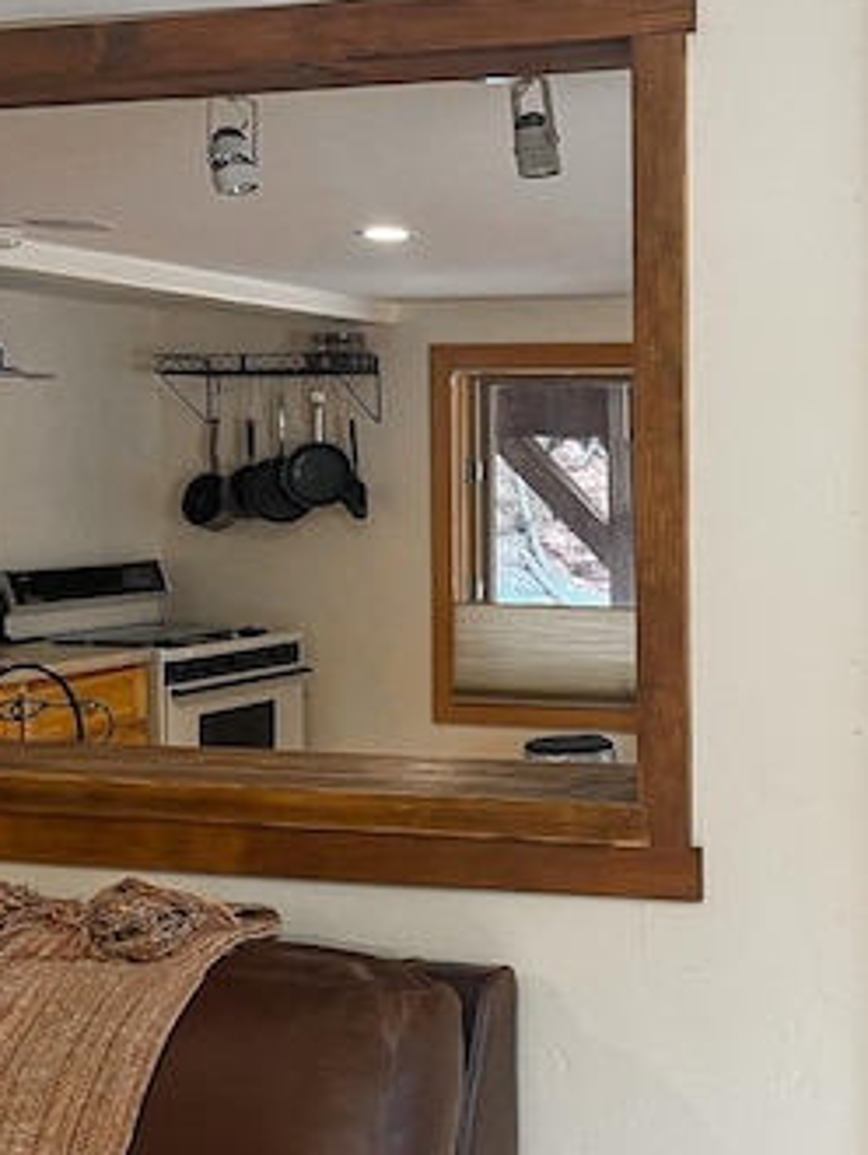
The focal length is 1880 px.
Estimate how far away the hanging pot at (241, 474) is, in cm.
655.9
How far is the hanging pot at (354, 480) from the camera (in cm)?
650.0
